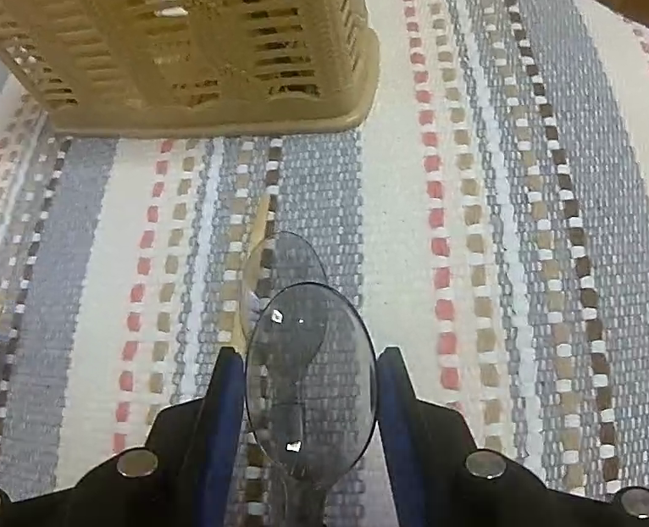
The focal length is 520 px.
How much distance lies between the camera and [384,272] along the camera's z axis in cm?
20.0

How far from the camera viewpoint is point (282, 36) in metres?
0.19

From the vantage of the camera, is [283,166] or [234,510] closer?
[234,510]

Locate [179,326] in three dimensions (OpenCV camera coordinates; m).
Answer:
(-0.059, 0.026, 0.205)

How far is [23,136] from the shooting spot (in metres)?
0.28

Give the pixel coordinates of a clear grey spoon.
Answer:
[309, 377]

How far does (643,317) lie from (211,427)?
0.16 m

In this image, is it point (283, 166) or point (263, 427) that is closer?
point (263, 427)

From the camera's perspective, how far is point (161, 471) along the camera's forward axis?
0.08 metres

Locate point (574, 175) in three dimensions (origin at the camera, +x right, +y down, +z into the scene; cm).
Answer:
(10.6, -3.6, 20.2)

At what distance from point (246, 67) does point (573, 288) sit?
15.8cm

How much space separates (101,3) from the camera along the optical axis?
0.17m

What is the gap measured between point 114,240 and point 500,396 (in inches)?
7.04

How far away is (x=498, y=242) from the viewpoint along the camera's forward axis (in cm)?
19.6

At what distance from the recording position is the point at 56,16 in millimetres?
181

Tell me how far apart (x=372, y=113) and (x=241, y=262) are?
9.2cm

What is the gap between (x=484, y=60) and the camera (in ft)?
0.78

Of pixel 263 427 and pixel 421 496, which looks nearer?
pixel 421 496
